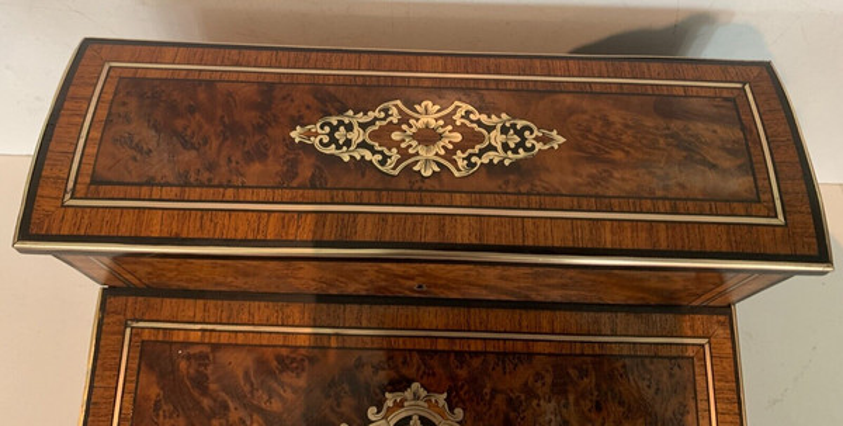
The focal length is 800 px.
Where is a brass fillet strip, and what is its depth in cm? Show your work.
Location: (430, 257)
Opposite edges: (14, 246), (829, 269)
Apparent size = √((829 − 14)² + (269 − 246)²) = 815 px
Physical size ≈ 32.5 cm
Depth = focal length × physical size ÷ apparent size = 800 × 32.5 ÷ 815 = 31.9 cm
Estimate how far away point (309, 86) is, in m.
0.358
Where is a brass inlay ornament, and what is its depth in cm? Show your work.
Location: (436, 125)
Opposite edges: (290, 134), (562, 139)
Apparent size = √((562 − 290)² + (139 − 134)²) = 272 px
Physical size ≈ 11.7 cm
Depth = focal length × physical size ÷ apparent size = 800 × 11.7 ÷ 272 = 34.4 cm
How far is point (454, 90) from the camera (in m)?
0.359
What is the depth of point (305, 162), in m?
0.337
